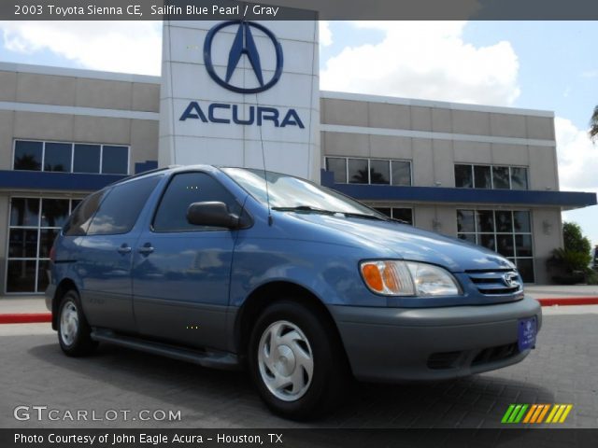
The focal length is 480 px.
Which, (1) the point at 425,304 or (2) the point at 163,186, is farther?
(2) the point at 163,186

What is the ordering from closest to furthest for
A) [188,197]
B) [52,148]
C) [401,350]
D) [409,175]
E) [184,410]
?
[401,350] → [184,410] → [188,197] → [52,148] → [409,175]

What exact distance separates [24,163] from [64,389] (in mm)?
15118

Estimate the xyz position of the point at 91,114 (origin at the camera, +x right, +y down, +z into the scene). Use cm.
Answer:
(-734, -388, 1708)

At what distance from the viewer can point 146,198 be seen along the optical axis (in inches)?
170

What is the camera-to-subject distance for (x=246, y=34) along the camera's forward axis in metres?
14.6

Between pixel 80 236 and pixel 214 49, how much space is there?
1074 cm

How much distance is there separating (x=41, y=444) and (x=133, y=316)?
140 cm

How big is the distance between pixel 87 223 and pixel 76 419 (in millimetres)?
2471

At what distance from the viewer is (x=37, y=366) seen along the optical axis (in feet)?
14.9

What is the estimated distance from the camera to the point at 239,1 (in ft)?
48.6

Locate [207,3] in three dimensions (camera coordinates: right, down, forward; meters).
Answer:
(-2.73, -6.62, 14.49)

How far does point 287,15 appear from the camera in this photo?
15.2m

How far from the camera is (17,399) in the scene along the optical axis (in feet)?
11.5

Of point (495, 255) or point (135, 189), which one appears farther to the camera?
point (135, 189)

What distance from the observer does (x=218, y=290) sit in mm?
3305

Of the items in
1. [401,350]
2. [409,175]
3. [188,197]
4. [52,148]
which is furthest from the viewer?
[409,175]

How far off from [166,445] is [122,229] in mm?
2264

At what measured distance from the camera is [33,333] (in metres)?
6.96

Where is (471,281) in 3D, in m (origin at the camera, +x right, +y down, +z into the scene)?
(1.01, 0.34, 2.84)

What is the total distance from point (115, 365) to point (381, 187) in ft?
45.5

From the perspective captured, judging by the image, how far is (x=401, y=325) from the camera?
256cm
